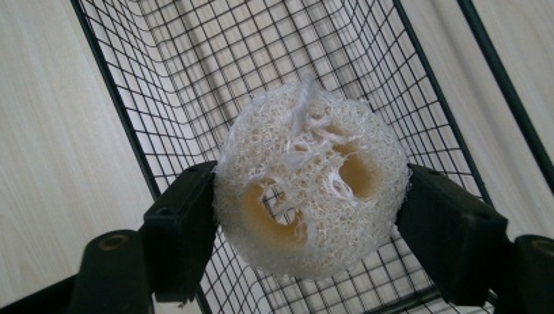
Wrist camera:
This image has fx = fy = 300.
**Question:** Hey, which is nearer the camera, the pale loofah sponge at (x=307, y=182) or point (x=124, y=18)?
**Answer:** the pale loofah sponge at (x=307, y=182)

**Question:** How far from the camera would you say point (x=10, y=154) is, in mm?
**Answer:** 243 mm

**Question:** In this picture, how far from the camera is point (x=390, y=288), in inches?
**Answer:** 8.4 in

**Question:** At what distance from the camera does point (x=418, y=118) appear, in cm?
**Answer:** 21.1 cm

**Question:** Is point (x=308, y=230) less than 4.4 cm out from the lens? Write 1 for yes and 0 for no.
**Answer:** 0

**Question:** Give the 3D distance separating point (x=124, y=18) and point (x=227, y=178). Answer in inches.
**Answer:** 8.7 in

